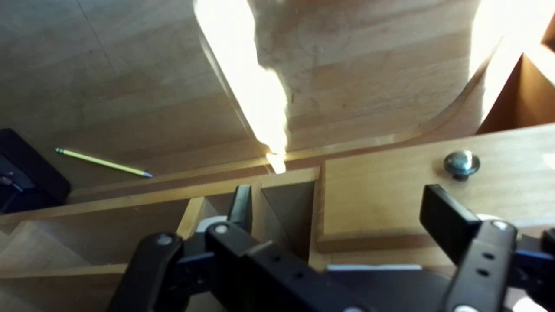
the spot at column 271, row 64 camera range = 39.5cm
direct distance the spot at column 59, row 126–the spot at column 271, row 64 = 38.4cm
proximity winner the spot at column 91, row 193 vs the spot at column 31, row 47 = the spot at column 31, row 47
